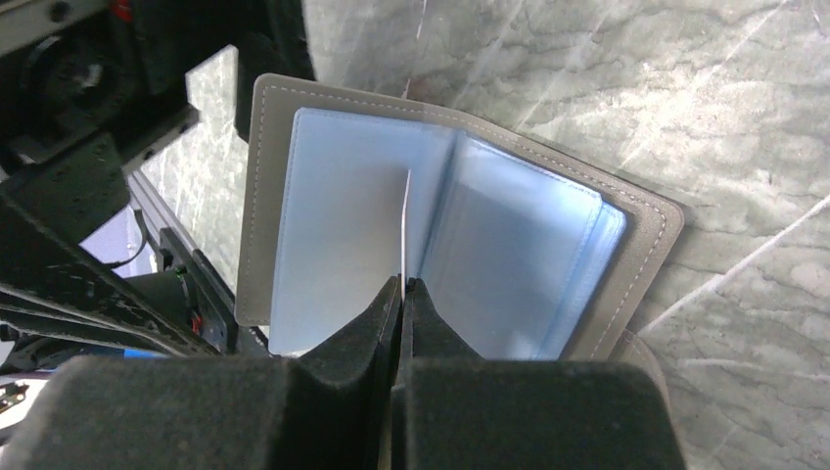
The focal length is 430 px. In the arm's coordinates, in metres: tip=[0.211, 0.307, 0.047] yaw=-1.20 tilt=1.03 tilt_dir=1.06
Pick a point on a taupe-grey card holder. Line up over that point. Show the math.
Taupe-grey card holder: pixel (330, 131)
Spot straight below the gripper: (455, 274)
Gap right in the image ≈ -0.021 m
Gap up in the image ≈ 0.053 m
Image right, in the arm's axes = (cos(yaw), sin(yaw)) = (cos(-1.20), sin(-1.20)) = (0.362, -0.932)
Image up, in the arm's axes = (-sin(yaw), cos(yaw)) = (0.932, 0.362)
Move = gap right * image right + gap up * image up = -0.021 * (0.362, -0.932) + 0.053 * (0.932, 0.362) = (0.042, 0.039) m
Goal = tip + move = (0.211, 0.307) + (0.042, 0.039) = (0.253, 0.346) m
Distance to move = sqrt(0.042^2 + 0.039^2) = 0.057 m
Lined up before the move (within 0.02 m)? 0.057 >= 0.02, so no
